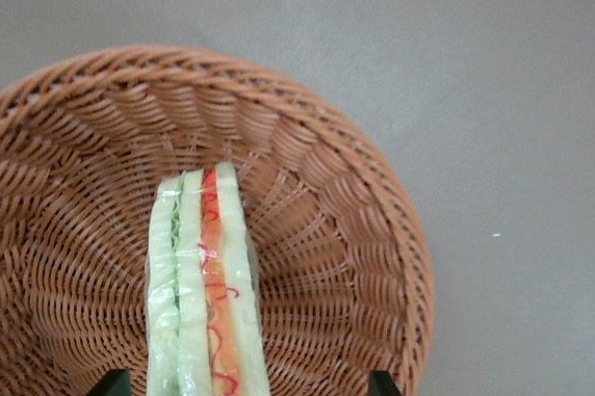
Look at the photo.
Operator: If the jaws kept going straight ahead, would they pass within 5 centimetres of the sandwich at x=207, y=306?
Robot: Yes.
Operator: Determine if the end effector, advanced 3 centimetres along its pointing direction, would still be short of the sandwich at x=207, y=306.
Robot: No.
